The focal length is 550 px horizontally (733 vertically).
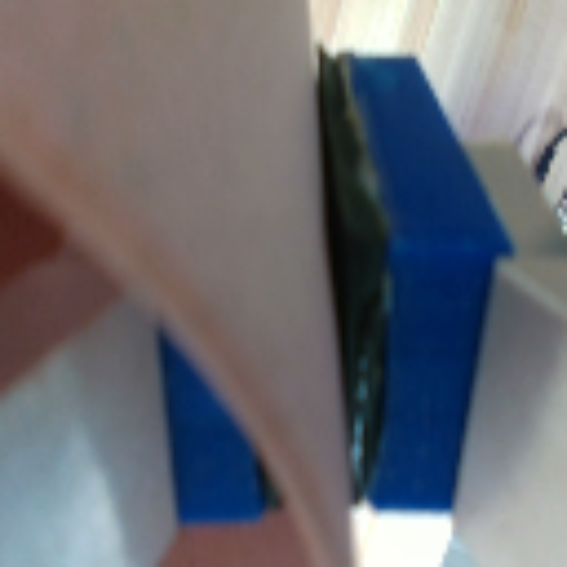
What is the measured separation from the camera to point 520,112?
626 mm

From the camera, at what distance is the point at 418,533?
0.748 metres

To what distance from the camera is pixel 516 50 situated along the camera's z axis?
60.7cm

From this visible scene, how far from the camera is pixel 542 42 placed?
1.999ft

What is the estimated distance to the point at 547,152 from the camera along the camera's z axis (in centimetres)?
63.4

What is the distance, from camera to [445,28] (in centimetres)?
58.5

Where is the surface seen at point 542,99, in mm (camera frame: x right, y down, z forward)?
(293, -155, 627)

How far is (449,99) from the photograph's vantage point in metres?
0.606

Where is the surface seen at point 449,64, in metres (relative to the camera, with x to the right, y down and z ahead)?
(0.179, -0.176, 0.596)

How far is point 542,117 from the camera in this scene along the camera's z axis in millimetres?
632

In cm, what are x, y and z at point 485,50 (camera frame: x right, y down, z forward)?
(21.8, -18.8, 59.9)

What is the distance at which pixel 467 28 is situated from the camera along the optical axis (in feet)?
1.935
